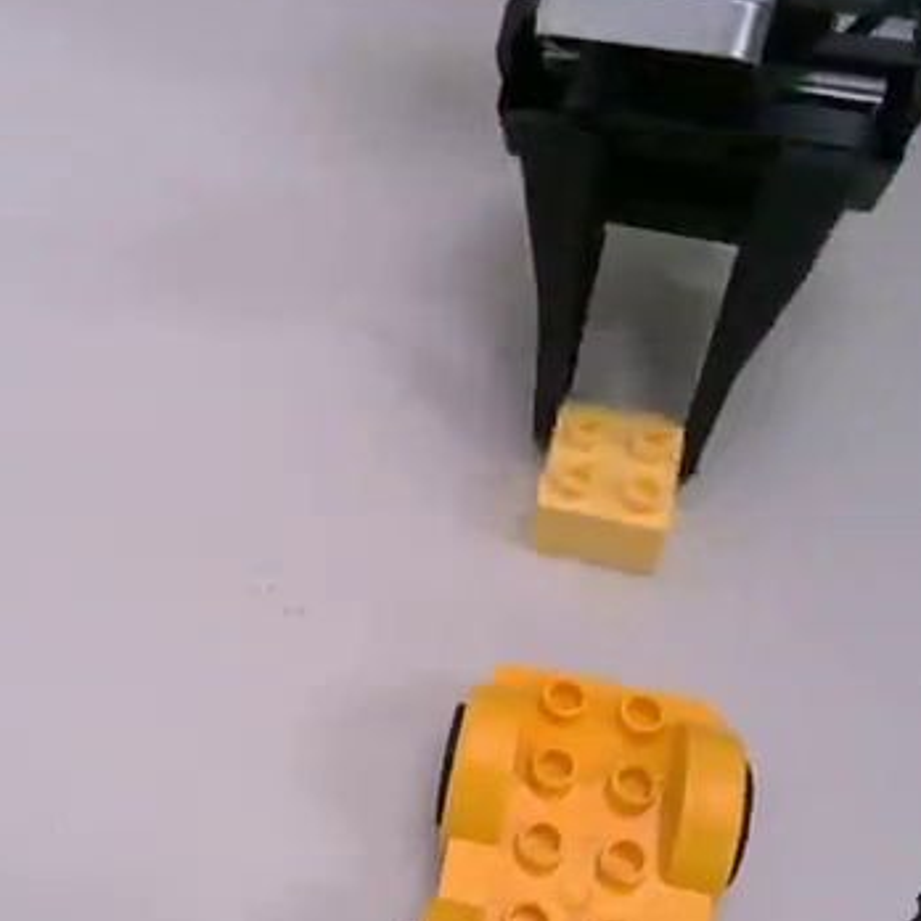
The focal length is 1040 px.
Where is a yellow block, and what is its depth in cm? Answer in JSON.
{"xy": [612, 467], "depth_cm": 25.6}
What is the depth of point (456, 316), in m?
0.313
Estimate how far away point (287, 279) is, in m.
0.322
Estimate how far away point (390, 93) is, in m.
0.378
